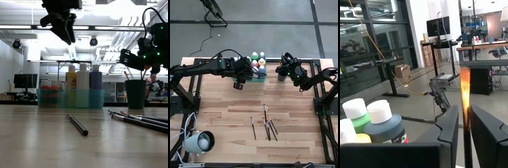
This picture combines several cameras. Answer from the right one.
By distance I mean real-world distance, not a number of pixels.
Question: Pixel (504, 19) is how far from pixel (503, 64)?
Answer: Roughly 2.4 ft

Question: Tell me which of pixel (483, 84) and pixel (409, 136) sits nearer to the lens.
Answer: Pixel (409, 136)

Question: Is pixel (413, 17) out past 32 ft from the camera?
Answer: No

Question: what depth is pixel (503, 64) at
Answer: Roughly 7.7 ft

Question: Looking at this photo, what's the depth of pixel (346, 15)?
Answer: Roughly 12.5 ft

Question: If I'm looking through this camera, how far away is pixel (368, 34)?
Answer: Roughly 13.4 ft

Question: Along the viewing direction, how far away is pixel (504, 19)?
Answer: Roughly 7.3 ft

Question: In three-dimensional space, how far apart are pixel (413, 17) and pixel (368, 34)?
Answer: Roughly 4.9 ft

